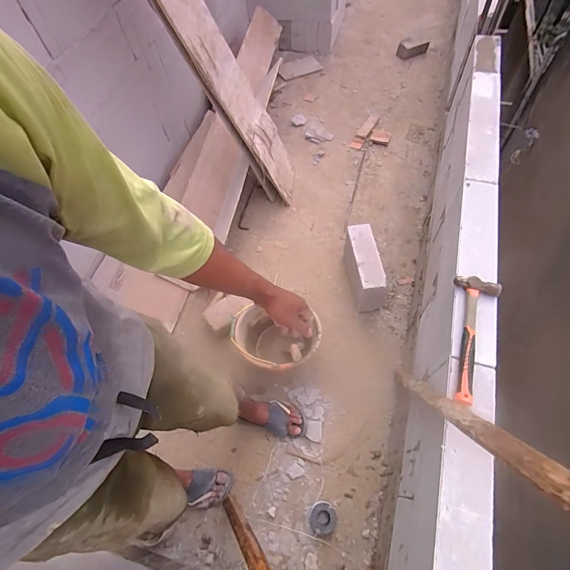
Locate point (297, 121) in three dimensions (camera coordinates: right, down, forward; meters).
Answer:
(0.080, -1.062, 2.246)

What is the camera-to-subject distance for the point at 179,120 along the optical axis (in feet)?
6.092

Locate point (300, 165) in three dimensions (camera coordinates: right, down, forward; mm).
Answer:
(96, -715, 2076)

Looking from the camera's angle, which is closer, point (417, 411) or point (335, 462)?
point (417, 411)

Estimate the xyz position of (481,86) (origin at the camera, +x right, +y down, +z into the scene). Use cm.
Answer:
(75.3, -75.8, 132.3)

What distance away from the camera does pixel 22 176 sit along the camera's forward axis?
0.231 metres

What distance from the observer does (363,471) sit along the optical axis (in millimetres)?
1221

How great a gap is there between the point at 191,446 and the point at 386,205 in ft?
4.805

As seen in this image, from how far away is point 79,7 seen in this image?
1133 mm

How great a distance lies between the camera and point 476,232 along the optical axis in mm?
996

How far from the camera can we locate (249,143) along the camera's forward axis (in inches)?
62.25

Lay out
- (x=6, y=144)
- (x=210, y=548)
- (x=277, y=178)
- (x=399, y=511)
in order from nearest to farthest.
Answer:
(x=6, y=144)
(x=399, y=511)
(x=210, y=548)
(x=277, y=178)

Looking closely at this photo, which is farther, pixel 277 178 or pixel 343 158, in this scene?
pixel 343 158

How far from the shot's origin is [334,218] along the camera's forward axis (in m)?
1.824

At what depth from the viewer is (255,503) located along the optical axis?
3.923 feet

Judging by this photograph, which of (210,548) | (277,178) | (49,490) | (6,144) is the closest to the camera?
(6,144)

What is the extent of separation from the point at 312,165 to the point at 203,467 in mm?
1666

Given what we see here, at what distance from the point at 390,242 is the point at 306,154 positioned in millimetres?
801

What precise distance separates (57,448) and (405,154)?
86.32 inches

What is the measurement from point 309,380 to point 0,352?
1241mm

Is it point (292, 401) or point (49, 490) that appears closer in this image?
point (49, 490)

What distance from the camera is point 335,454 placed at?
1257 millimetres

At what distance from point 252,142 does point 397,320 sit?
3.393 feet
